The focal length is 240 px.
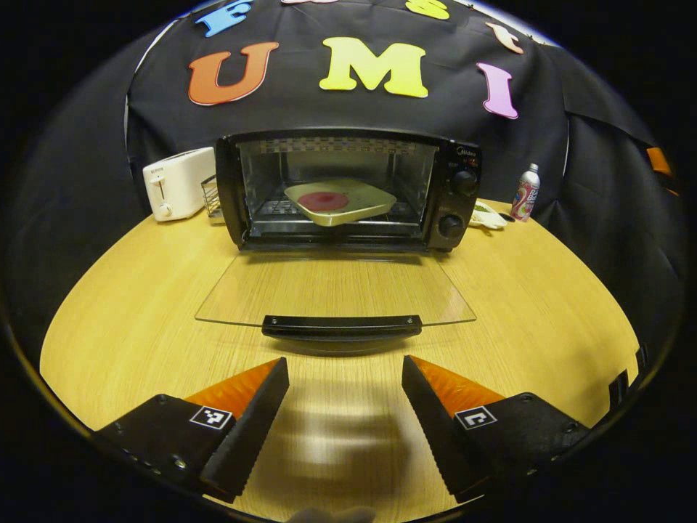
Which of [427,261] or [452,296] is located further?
[427,261]

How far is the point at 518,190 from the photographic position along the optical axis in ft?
1.473

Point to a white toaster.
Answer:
(176, 183)

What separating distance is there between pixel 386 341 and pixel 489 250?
281 millimetres

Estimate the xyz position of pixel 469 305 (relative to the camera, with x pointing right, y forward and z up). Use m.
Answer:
(0.141, 0.241, -0.058)

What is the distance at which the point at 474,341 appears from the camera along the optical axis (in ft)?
0.653

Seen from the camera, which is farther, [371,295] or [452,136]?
[452,136]

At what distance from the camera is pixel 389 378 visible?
171mm

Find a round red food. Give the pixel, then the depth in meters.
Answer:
(324,201), 0.320 meters

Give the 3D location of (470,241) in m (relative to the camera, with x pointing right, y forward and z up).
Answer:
(0.211, 0.363, 0.041)

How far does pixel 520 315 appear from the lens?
0.736ft

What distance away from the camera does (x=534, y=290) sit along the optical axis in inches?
10.41

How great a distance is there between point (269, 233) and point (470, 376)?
30.4 centimetres

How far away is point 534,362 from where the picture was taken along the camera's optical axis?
0.548ft

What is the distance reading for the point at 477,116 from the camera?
0.527 metres

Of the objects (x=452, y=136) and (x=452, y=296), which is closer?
(x=452, y=296)

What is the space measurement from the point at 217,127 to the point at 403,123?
0.553 metres

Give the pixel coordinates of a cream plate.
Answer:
(364,197)

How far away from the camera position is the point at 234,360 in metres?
0.178

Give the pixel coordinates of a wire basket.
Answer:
(210,197)

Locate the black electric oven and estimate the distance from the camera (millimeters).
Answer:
(454,156), 225 millimeters

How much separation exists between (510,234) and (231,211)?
0.517m
